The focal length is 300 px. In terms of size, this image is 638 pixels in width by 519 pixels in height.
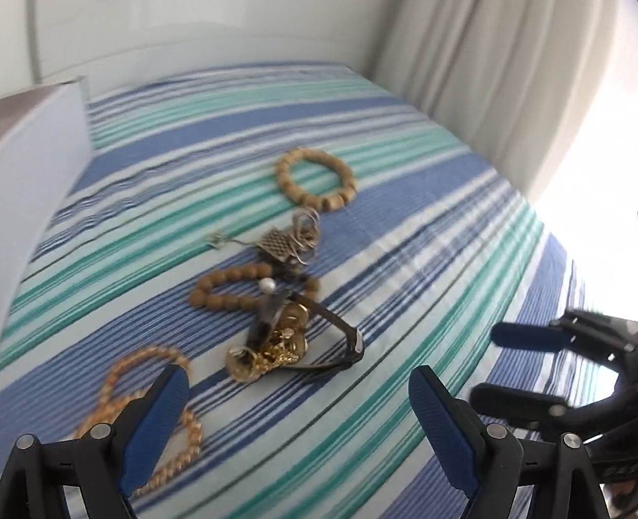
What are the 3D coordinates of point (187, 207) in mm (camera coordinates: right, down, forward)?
(-110, -46, 235)

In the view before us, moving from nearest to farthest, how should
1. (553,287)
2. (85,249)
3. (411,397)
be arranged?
(411,397), (85,249), (553,287)

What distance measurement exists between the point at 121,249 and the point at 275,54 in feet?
1.745

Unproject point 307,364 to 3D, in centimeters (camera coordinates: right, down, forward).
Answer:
(-0.7, 6.3, 17.3)

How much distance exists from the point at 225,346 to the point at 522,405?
6.75 inches

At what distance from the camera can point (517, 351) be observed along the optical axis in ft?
0.759

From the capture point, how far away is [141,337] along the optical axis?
16.1cm

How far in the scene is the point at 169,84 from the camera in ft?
1.268

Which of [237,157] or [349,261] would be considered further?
[237,157]

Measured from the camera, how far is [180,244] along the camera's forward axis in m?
0.211

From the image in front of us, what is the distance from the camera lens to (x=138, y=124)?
0.981 ft

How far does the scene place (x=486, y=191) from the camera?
1.314ft

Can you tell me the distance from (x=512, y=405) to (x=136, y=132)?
41.9cm

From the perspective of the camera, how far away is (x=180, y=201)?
237 mm

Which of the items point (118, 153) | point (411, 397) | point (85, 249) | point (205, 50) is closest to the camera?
point (411, 397)

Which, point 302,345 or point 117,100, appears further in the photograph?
point 117,100

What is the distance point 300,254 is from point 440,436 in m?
0.171

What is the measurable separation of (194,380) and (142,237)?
0.121 meters

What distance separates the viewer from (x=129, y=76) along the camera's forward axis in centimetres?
35.0

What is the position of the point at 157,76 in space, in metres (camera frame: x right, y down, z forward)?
(-0.266, -0.322, 0.387)

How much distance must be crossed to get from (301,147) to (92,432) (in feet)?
1.012

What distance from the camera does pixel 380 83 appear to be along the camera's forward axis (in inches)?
26.19

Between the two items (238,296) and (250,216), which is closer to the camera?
(238,296)
